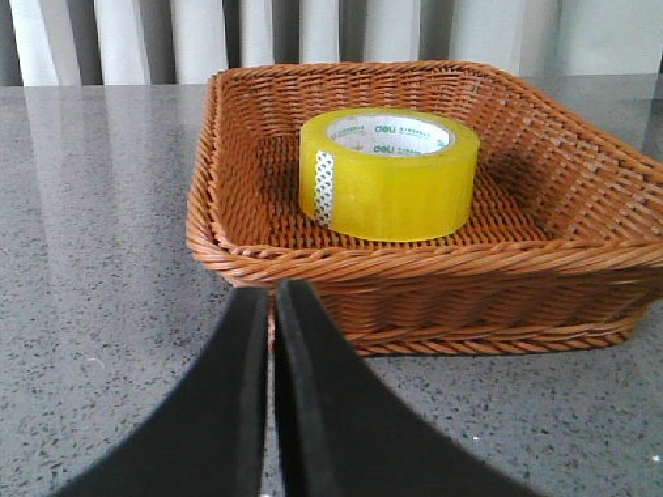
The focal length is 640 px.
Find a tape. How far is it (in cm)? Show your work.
Location: (385, 173)
Endpoints: (300, 175), (472, 175)
Size in the image = 472 - 300 = 172 px
True size ≈ 10.5 cm
Distance = focal length · true size / size in the image = 640 · 10.5 / 172 = 39.1 cm
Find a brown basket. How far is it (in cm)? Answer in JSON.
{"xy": [487, 292], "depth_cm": 27.6}
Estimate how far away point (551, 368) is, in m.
0.29
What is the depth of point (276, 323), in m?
0.11
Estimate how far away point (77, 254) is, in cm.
39.0
